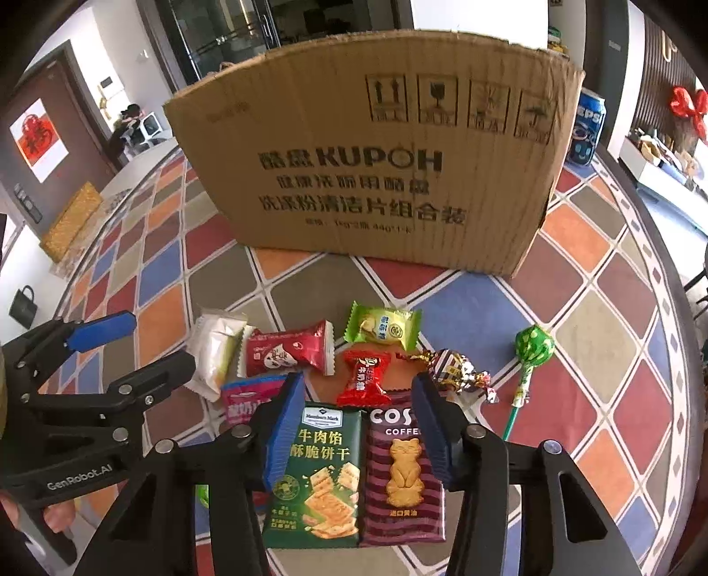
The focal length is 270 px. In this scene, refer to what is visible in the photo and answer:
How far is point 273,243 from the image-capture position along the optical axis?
0.683 ft

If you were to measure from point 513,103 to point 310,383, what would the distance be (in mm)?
178

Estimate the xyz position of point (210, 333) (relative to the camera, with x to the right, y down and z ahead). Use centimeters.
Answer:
(-9.5, 1.8, 15.8)

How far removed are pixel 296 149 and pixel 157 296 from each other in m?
0.212

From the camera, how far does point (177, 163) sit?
1.403 feet

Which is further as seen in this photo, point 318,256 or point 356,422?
point 318,256

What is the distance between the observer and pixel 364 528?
4.09 inches

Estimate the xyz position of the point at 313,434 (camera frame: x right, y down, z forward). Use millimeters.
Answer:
(-21, 63, 122)

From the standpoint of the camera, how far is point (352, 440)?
12.5 centimetres

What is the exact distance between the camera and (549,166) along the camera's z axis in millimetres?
90

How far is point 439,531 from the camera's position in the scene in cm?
9.8

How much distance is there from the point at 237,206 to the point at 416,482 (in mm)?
208

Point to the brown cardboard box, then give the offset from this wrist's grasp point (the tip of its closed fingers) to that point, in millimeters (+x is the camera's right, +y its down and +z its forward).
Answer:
(376,169), offset (8, -105, -4)

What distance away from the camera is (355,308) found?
17.1 centimetres

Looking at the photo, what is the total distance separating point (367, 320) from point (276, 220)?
3.82 inches

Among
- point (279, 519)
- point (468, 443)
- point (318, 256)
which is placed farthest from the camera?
point (318, 256)

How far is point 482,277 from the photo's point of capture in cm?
17.8

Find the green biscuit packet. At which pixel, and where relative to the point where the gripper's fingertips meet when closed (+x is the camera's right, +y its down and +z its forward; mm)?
(317, 474), offset (-21, 45, -16)

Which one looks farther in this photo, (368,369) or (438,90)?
(368,369)
